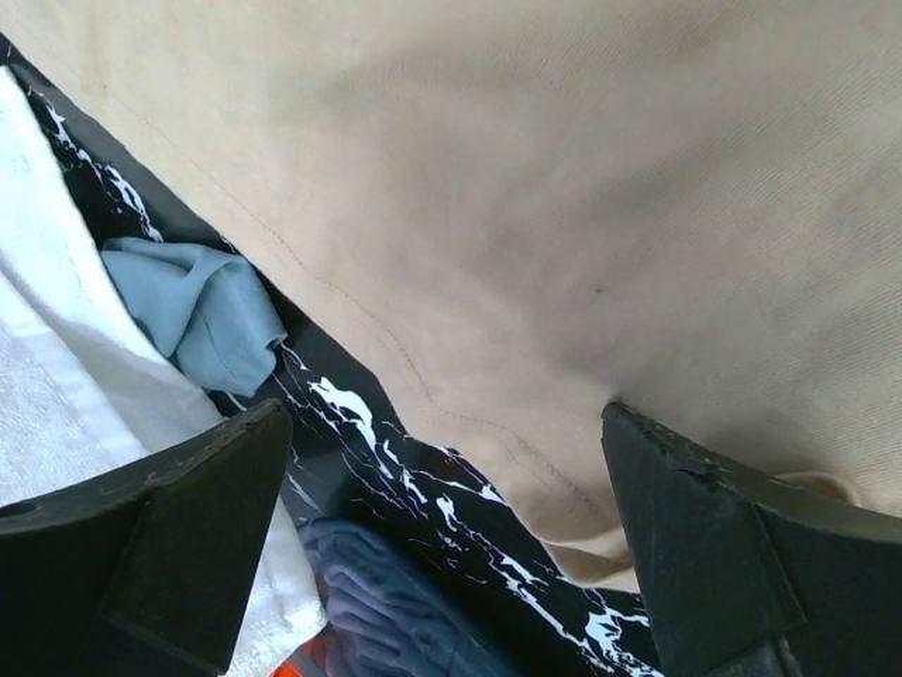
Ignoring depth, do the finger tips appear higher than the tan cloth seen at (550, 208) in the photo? no
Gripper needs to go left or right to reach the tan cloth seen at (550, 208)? right
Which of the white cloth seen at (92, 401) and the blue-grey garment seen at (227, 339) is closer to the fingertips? blue-grey garment
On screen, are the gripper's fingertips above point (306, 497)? yes
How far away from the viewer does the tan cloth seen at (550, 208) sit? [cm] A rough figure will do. 13
